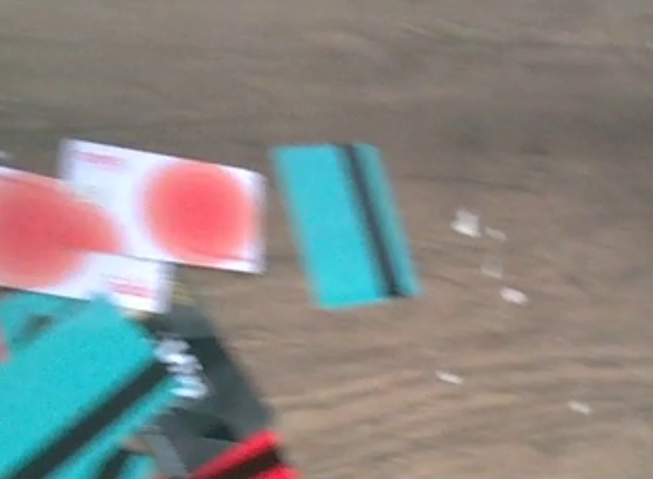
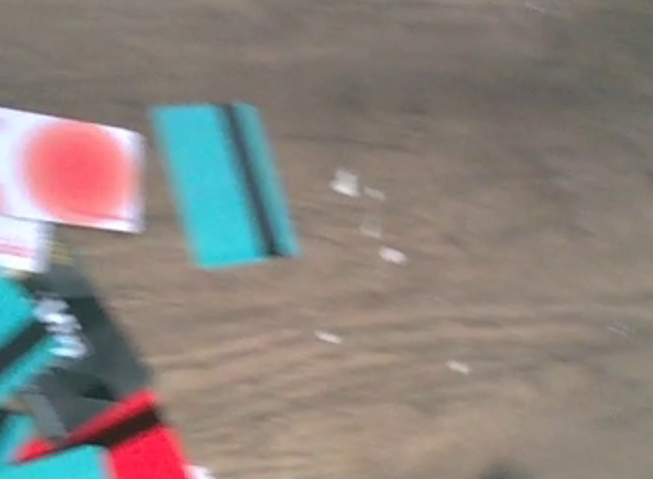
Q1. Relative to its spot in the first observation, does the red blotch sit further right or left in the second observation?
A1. Left.

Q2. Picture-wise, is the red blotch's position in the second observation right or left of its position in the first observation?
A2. Left.

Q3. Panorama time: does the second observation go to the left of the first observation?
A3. No.

